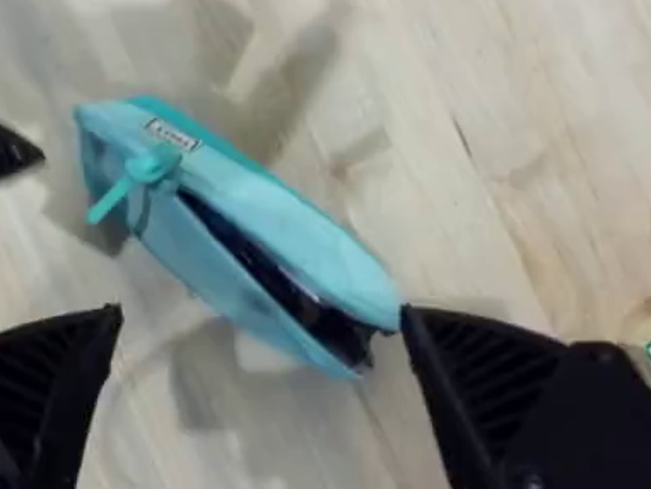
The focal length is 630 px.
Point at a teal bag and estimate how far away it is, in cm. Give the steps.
Location: (257, 250)
Endpoints: (79, 126), (373, 334)
Size in pixels = √((373 - 79)² + (334 - 126)²) = 360 px
Real size ≈ 22.3 cm
Depth = focal length · real size / size in pixels = 630 · 22.3 / 360 = 39.0 cm
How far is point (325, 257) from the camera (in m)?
0.356
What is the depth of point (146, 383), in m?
0.432
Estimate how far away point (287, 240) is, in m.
0.350
